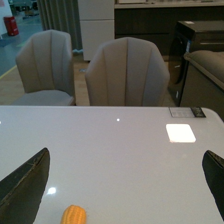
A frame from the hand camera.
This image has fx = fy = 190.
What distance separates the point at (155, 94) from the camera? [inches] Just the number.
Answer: 39.3
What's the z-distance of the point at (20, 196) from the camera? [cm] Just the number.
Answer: 7.1
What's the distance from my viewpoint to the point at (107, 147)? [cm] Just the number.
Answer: 61.6
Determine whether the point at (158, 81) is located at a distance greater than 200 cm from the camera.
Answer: No
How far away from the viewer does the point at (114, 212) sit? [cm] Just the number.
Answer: 42.5
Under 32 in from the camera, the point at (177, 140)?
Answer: Yes
